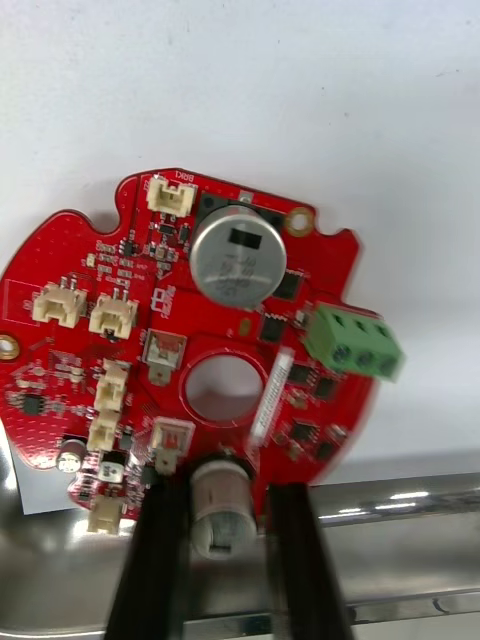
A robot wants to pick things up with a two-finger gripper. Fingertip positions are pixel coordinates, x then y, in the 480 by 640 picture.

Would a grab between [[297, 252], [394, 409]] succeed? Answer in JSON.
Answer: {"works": false, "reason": "blocked"}

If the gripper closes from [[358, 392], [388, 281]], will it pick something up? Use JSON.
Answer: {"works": true}

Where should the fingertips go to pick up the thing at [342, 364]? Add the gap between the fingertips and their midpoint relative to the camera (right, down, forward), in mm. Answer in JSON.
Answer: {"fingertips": [[324, 395], [375, 276]], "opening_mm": 32, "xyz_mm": [28, 7, 93]}

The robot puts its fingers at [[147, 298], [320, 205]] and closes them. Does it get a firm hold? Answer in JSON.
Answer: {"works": true}

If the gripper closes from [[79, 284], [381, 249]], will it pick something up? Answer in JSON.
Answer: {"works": true}

